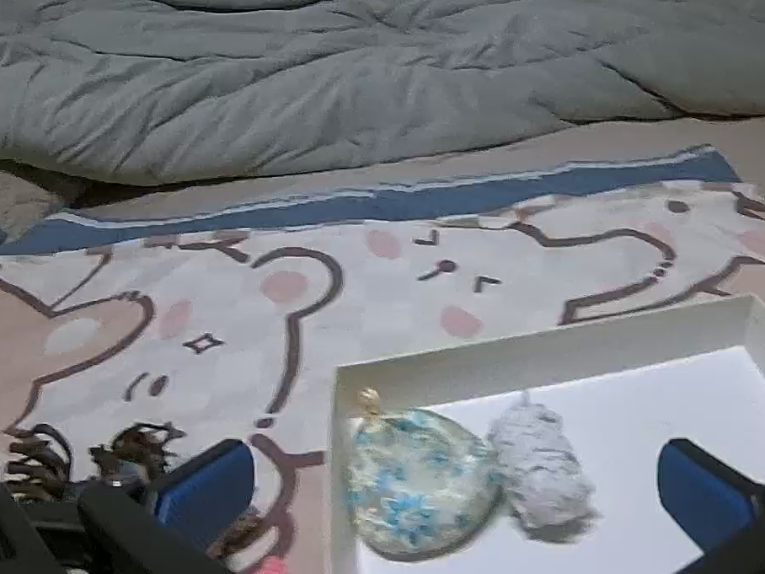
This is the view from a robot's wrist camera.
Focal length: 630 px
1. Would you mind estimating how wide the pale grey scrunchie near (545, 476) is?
about 0.046 m
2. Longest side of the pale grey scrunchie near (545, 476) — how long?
about 0.089 m
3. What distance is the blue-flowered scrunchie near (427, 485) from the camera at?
about 0.356 m
